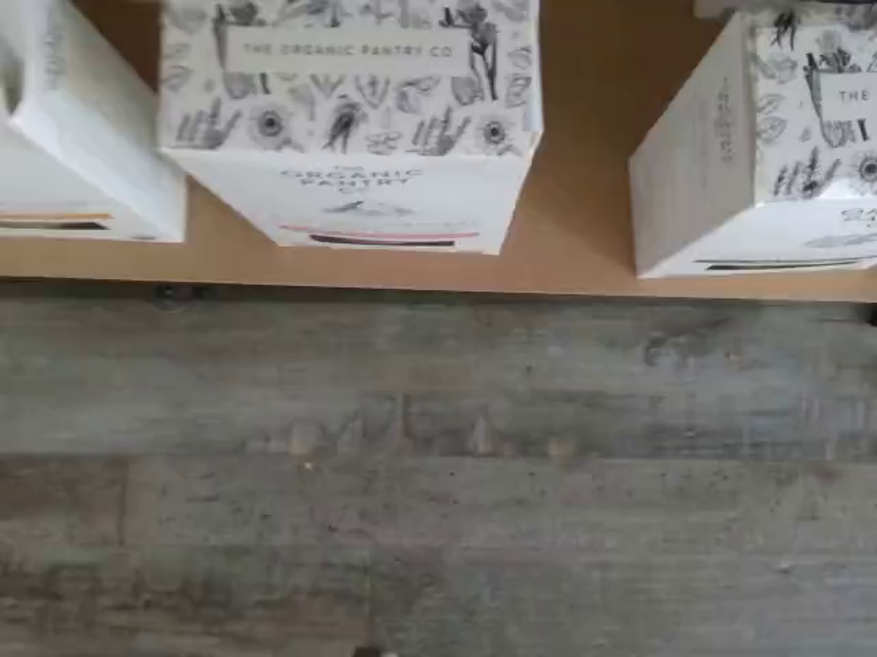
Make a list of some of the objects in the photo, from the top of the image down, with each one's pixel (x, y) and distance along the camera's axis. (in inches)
- white cardboard box: [355, 123], 10.3 in
- white cardboard box: [80, 158], 12.4 in
- white cardboard box: [765, 159], 10.2 in

